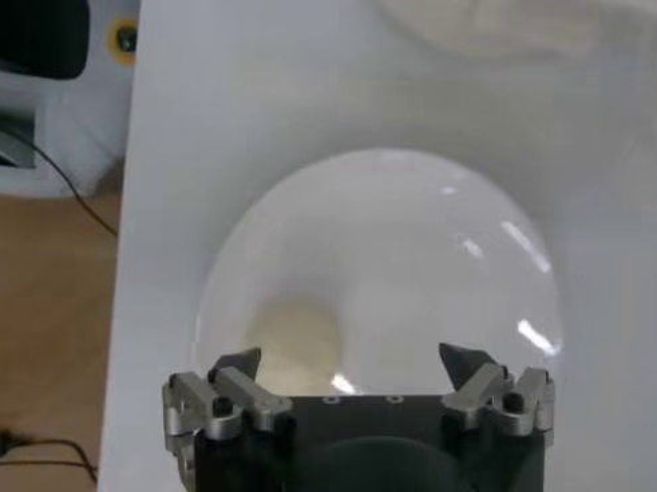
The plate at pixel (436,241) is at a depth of 0.386m.
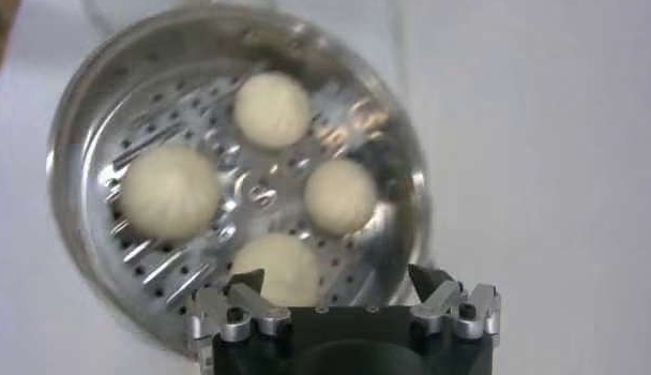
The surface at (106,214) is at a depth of 0.276m.
